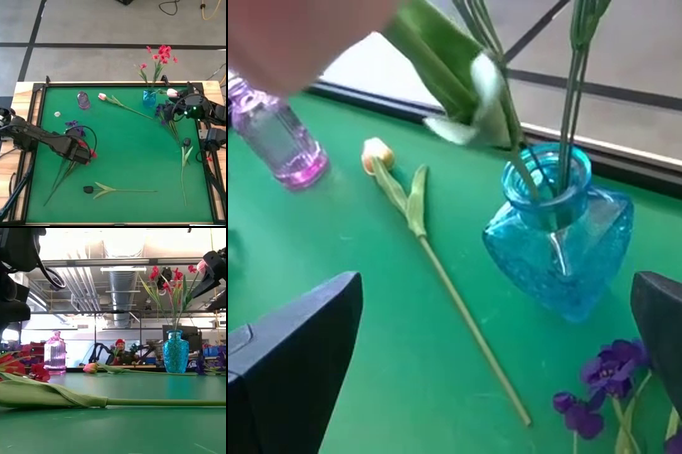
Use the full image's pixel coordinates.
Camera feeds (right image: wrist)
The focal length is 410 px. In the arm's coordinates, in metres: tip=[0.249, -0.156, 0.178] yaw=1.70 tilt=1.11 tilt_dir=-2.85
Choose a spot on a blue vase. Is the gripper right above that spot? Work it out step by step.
Blue vase: at (564, 246)
Where the gripper would land: (580, 451)
Error right in the picture: about 0.015 m (as if seen from straight overhead; perspective puts the point's pixel left of the landing spot)
Error up in the picture: about 0.075 m
Picture right, in the arm's axes = (cos(yaw), sin(yaw)) = (cos(1.70), sin(1.70)) = (-0.129, 0.992)
Picture up, in the arm's axes = (-sin(yaw), cos(yaw)) = (-0.992, -0.129)
Move = error right * picture right + error up * picture up = 0.015 * (-0.129, 0.992) + 0.075 * (-0.992, -0.129) = (-0.076, 0.005) m
New position = tip + move = (0.249, -0.156) + (-0.076, 0.005) = (0.173, -0.151) m
Length of the move = sqrt((-0.076)^2 + 0.005^2) = 0.076 m
Lined up (within 0.02 m)? 0.076 >= 0.02, so no
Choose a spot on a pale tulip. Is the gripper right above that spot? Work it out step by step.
Pale tulip: at (379, 153)
Where the gripper would land: (580, 451)
Error right in the picture: about -0.155 m
Error up in the picture: about 0.281 m
Picture right, in the arm's axes = (cos(yaw), sin(yaw)) = (cos(1.70), sin(1.70)) = (-0.129, 0.992)
Picture up, in the arm's axes = (-sin(yaw), cos(yaw)) = (-0.992, -0.129)
Move = error right * picture right + error up * picture up = -0.155 * (-0.129, 0.992) + 0.281 * (-0.992, -0.129) = (-0.259, -0.190) m
New position = tip + move = (0.249, -0.156) + (-0.259, -0.190) = (-0.010, -0.346) m
Length of the move = sqrt((-0.259)^2 + (-0.190)^2) = 0.321 m
Lined up (within 0.02 m)? 0.321 >= 0.02, so no
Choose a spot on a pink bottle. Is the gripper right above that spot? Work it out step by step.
Pink bottle: at (273, 133)
Where the gripper would land: (580, 451)
Error right in the picture: about -0.257 m
Error up in the picture: about 0.297 m
Picture right, in the arm's axes = (cos(yaw), sin(yaw)) = (cos(1.70), sin(1.70)) = (-0.129, 0.992)
Picture up, in the arm's axes = (-sin(yaw), cos(yaw)) = (-0.992, -0.129)
Move = error right * picture right + error up * picture up = -0.257 * (-0.129, 0.992) + 0.297 * (-0.992, -0.129) = (-0.261, -0.293) m
New position = tip + move = (0.249, -0.156) + (-0.261, -0.293) = (-0.012, -0.449) m
Length of the move = sqrt((-0.261)^2 + (-0.293)^2) = 0.392 m
Lined up (within 0.02 m)? 0.392 >= 0.02, so no
